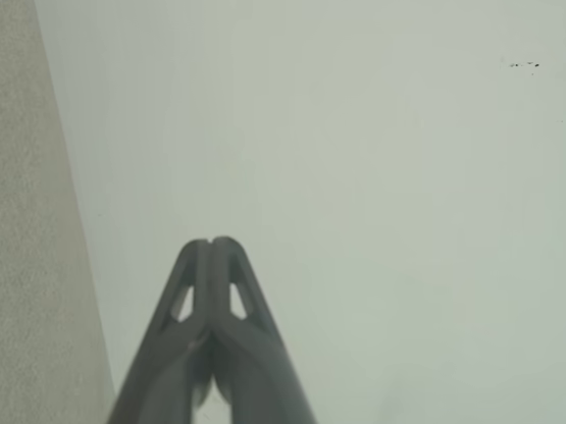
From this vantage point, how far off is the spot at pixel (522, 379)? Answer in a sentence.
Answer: The camera sees the spot at pixel (522, 379) at a depth of 86.1 cm.
